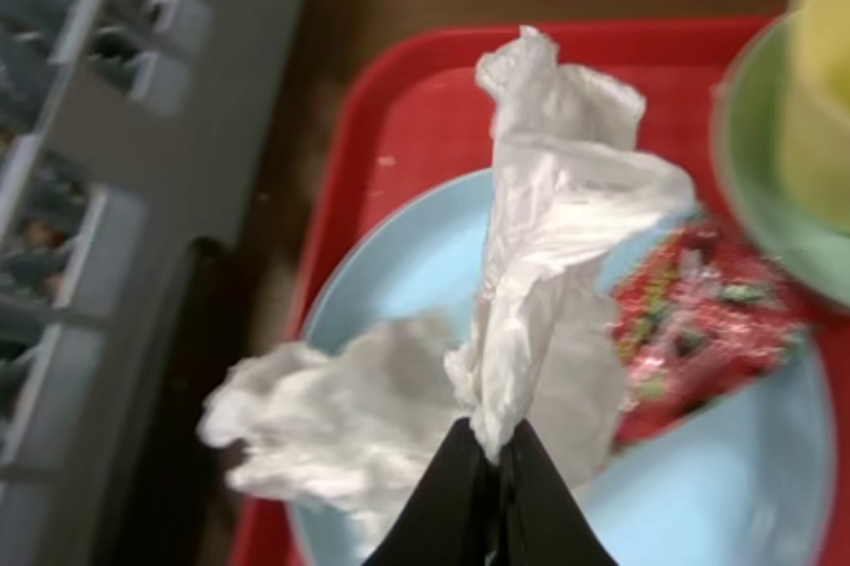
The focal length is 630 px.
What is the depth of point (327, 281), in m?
0.27
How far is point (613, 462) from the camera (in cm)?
22.2
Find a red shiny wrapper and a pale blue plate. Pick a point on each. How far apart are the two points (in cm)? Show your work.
Red shiny wrapper: at (700, 319), depth ≈ 21.7 cm
Pale blue plate: at (729, 470), depth ≈ 21.3 cm
Offset in the image plane ≈ 5.2 cm
Depth offset = 21.7 − 21.3 = 0.4 cm
Total distance = √(offset in the image plane² + depth offset²) = √(5.2² + 0.4²) = 5.2 cm
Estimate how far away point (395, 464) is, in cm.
20.3
